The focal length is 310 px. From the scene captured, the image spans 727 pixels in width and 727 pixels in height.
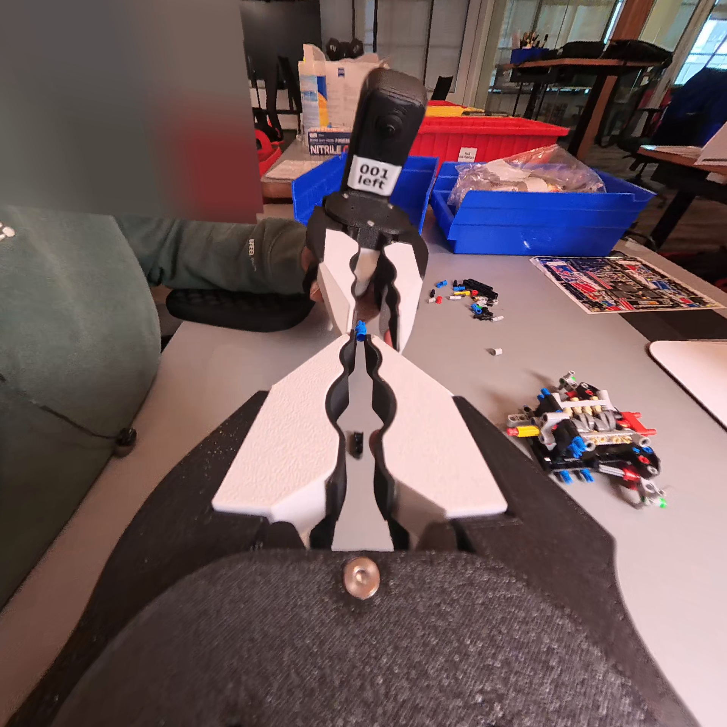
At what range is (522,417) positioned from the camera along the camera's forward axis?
0.257 metres

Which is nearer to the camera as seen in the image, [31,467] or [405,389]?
[405,389]

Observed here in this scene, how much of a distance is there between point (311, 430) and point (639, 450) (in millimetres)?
262

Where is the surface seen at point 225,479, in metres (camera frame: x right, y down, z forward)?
(-0.031, 0.026, 0.069)

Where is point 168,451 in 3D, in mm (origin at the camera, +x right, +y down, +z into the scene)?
(-156, 70, 244)

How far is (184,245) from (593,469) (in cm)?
45.3

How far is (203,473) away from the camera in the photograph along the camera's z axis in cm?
7.0

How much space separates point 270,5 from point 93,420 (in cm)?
689.8

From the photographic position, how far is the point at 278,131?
3.612 meters

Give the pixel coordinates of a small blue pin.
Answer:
(359, 329)

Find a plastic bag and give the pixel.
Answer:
(527, 173)

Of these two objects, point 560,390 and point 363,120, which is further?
point 560,390

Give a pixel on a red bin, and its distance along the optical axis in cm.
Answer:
(487, 138), 70.4 cm

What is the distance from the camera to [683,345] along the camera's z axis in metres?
0.348

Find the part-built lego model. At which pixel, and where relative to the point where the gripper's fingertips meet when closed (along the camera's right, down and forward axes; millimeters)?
(582,436), offset (157, 67, 67)

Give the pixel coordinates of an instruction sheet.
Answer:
[625,283]

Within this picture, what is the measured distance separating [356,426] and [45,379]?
215mm

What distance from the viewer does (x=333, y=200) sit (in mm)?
247

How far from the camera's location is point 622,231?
493 mm

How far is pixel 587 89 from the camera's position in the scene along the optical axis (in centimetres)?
433.8

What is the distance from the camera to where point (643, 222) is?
2335mm

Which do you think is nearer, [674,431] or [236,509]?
[236,509]
